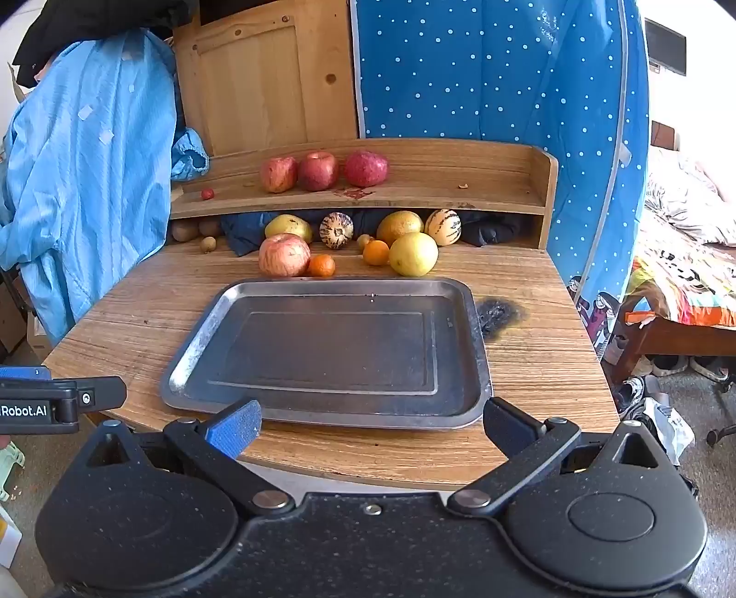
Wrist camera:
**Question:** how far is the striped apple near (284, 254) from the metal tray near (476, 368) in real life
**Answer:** Around 26.6 cm

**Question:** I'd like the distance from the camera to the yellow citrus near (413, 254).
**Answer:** Around 39.6 cm

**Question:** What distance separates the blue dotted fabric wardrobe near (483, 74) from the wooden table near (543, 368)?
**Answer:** Around 44.1 cm

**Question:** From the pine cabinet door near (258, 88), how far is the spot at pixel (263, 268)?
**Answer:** Around 36.1 cm

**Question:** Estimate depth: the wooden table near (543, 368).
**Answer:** Around 29.1 cm

